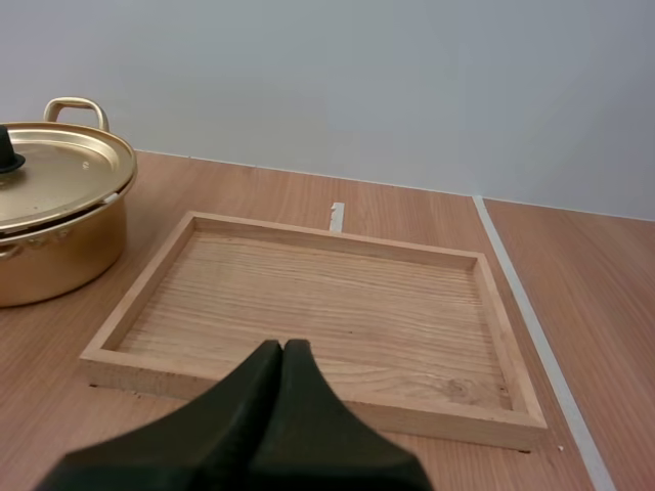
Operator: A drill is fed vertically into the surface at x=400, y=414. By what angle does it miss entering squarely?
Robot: 83 degrees
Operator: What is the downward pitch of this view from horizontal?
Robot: 36 degrees
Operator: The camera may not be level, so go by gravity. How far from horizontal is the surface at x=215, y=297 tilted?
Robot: 0 degrees
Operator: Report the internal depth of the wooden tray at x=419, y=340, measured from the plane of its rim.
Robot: 0.015 m
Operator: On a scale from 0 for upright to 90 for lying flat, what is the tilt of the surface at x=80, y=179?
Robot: 85 degrees
